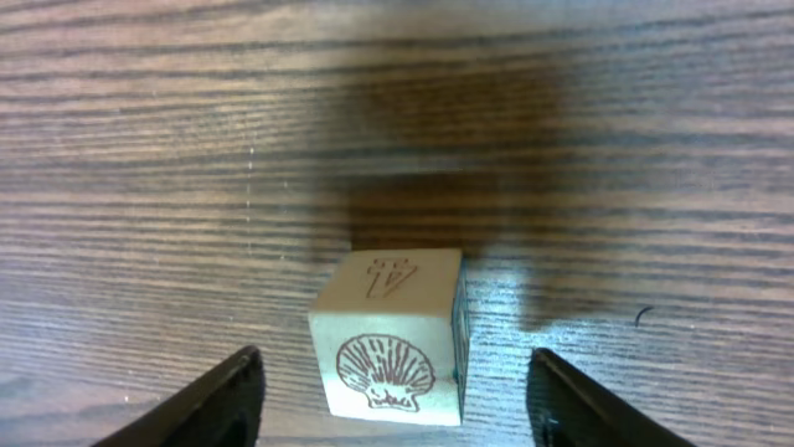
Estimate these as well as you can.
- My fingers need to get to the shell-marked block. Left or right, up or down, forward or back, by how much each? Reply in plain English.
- Move 0.1 cm to the left, 2.3 cm up and 1.0 cm back.
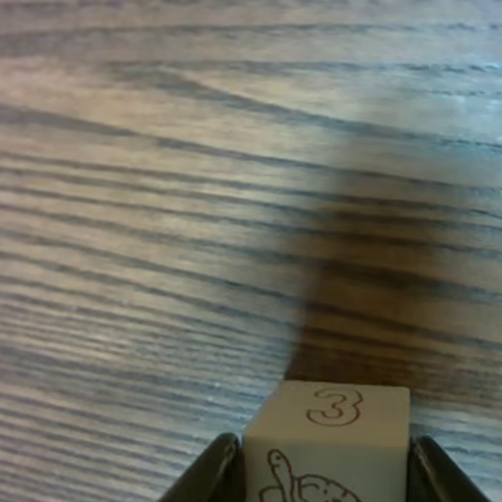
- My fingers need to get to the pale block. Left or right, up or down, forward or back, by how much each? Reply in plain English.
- Move 0.1 cm to the right, 0.7 cm up and 0.0 cm forward.
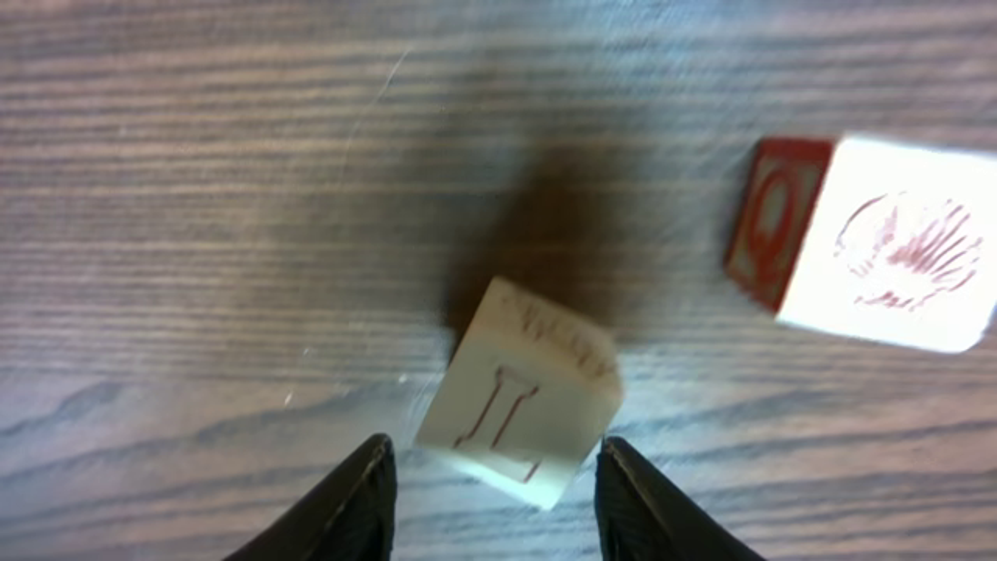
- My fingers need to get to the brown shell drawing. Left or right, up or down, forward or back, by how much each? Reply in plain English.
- Move 6.3 cm to the right, 4.5 cm up and 0.0 cm back.
